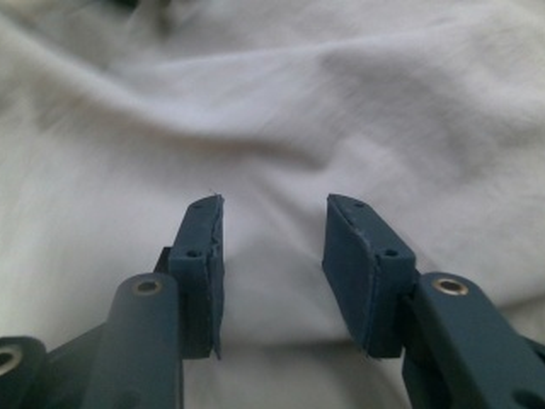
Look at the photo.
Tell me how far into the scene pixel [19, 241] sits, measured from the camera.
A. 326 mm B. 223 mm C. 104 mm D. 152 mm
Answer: D
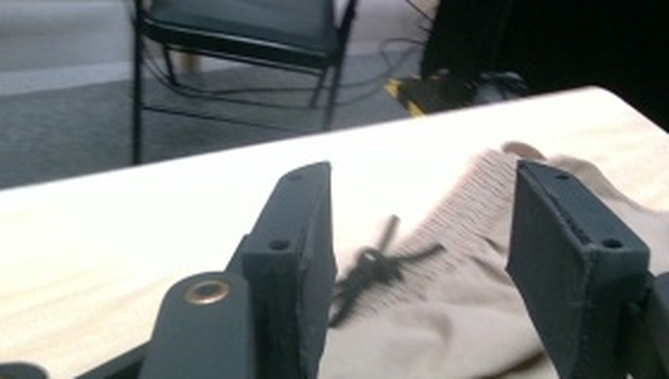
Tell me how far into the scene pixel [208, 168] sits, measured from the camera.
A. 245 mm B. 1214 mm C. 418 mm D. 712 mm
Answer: C
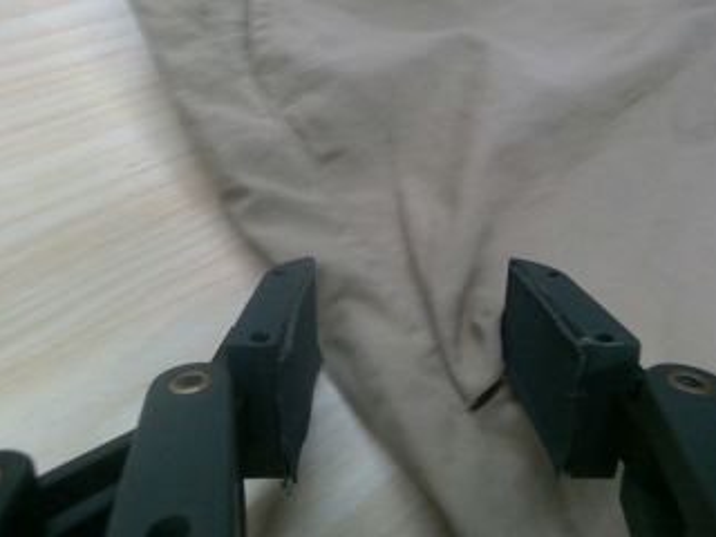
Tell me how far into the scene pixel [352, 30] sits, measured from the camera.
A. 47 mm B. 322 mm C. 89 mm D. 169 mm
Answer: D
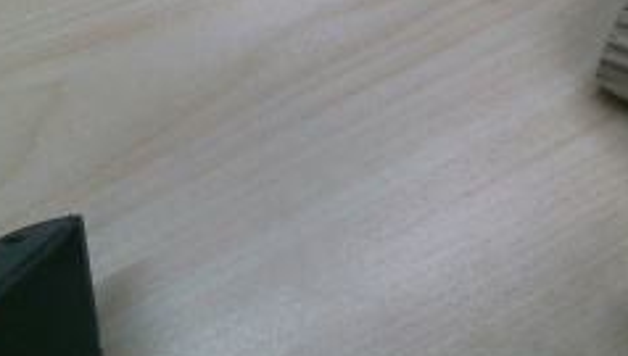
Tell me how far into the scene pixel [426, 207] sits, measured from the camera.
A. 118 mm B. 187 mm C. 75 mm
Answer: A
